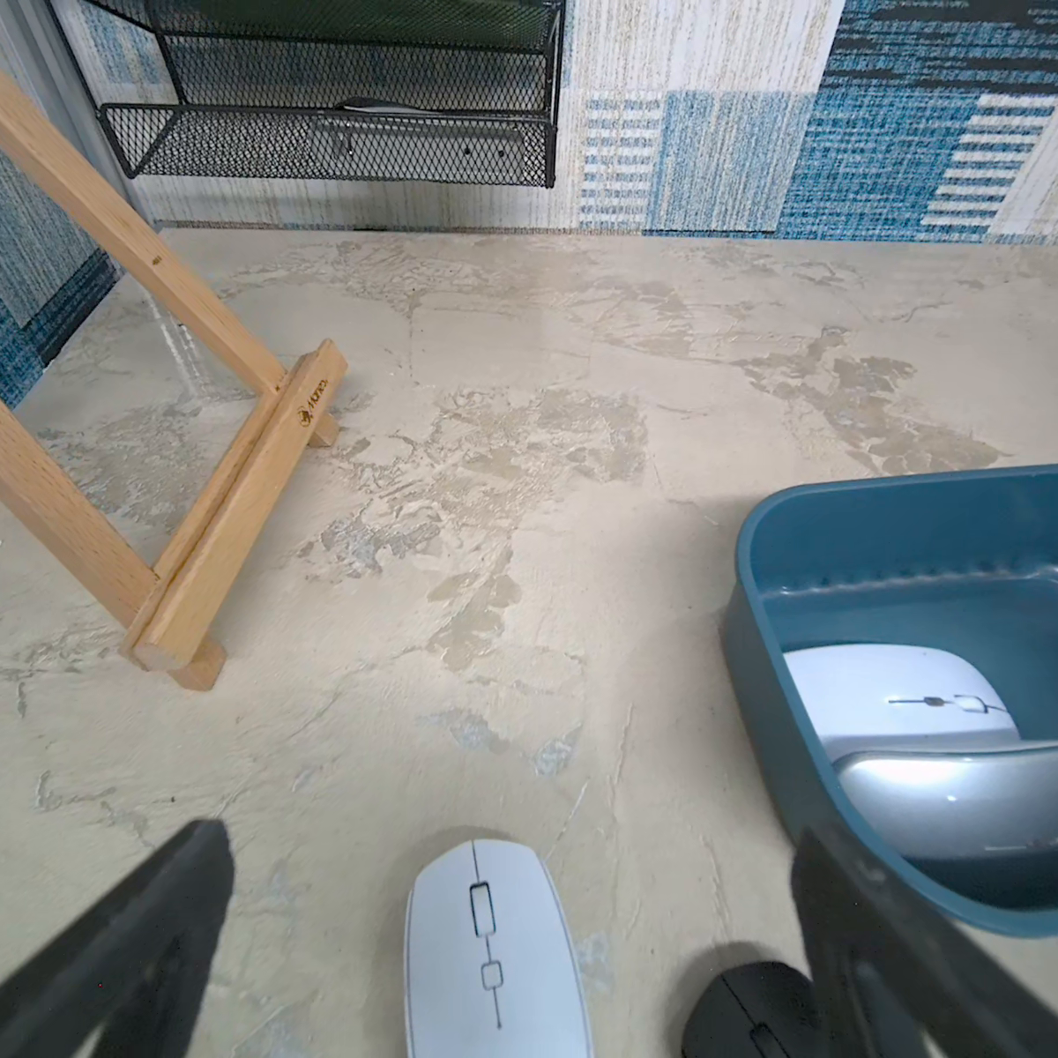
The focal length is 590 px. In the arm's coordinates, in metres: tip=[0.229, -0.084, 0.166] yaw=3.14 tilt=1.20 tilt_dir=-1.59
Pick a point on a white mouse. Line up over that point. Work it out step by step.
White mouse: at (490, 960)
Going straight down, the gripper lands at: (507, 962)
Offset right in the image ≈ -0.006 m
Offset up in the image ≈ 0.001 m
Image right, in the arm's axes = (cos(yaw), sin(yaw)) = (cos(3.14), sin(3.14)) = (-1.000, 0.002)
Image up, in the arm's axes = (-sin(yaw), cos(yaw)) = (-0.002, -1.000)
Move = offset right * image right + offset up * image up = -0.006 * (-1.000, 0.002) + 0.001 * (-0.002, -1.000) = (0.006, -0.001) m
Target = tip + move = (0.229, -0.084) + (0.006, -0.001) = (0.235, -0.085) m
Distance to move = sqrt(0.006^2 + (-0.001)^2) = 0.006 m
Already lined up (within 0.02 m)? 0.006 < 0.02, so yes
